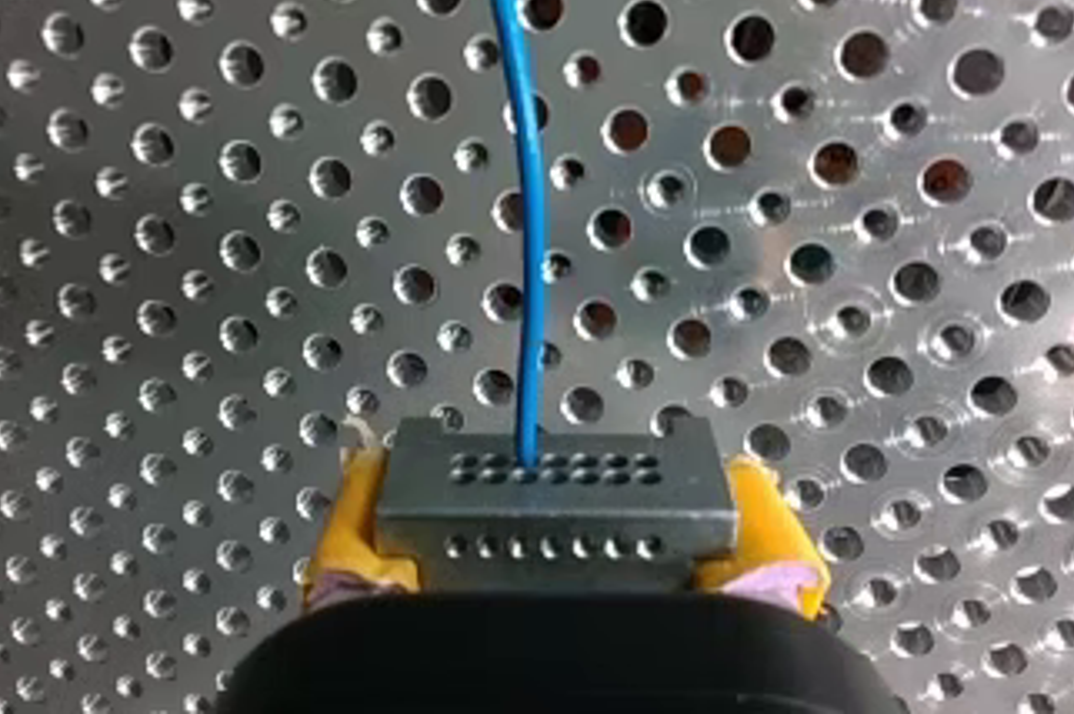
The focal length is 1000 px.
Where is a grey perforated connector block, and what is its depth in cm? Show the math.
Location: (602, 522)
Endpoints: (378, 505), (732, 505)
Size in the image = 732 − 378 = 354 px
Physical size ≈ 4.0 cm
Depth = focal length × physical size / size in the image = 1000 × 4.0 / 354 = 11.3 cm
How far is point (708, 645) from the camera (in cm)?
7.6
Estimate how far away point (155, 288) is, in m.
0.229
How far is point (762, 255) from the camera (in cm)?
20.0
